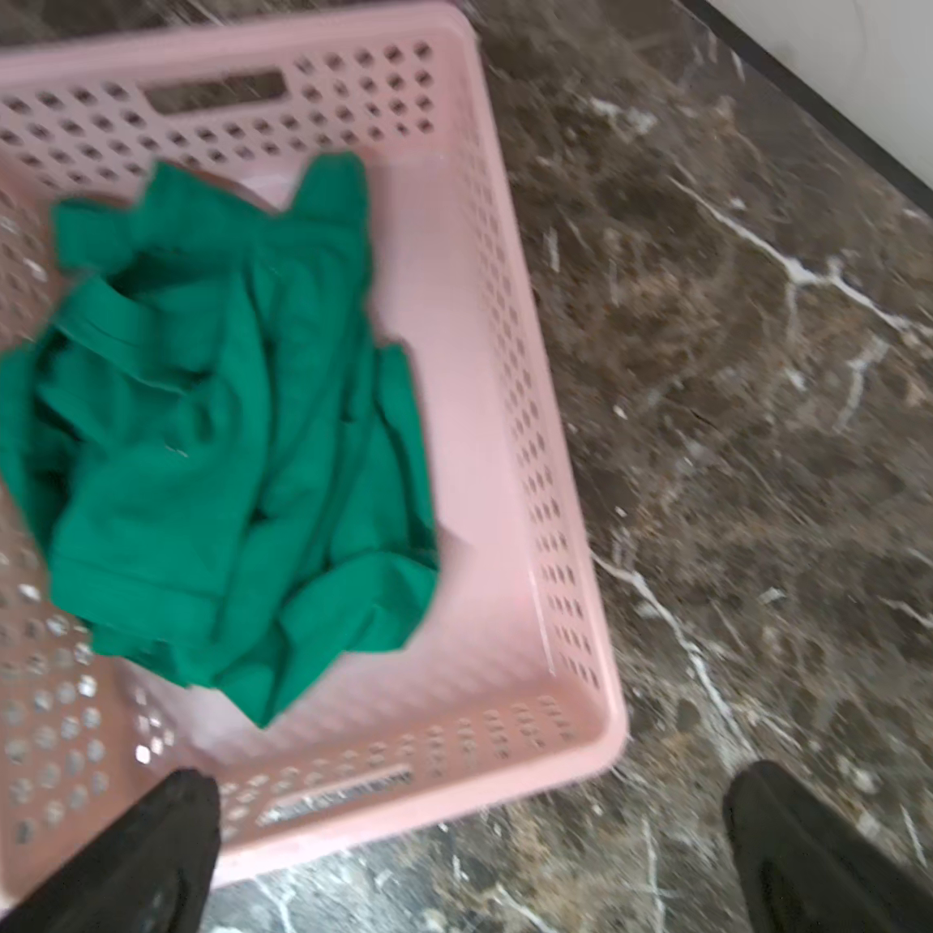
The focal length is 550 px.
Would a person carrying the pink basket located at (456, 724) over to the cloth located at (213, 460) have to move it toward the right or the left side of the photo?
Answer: left
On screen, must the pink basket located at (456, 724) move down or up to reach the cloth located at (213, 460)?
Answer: up
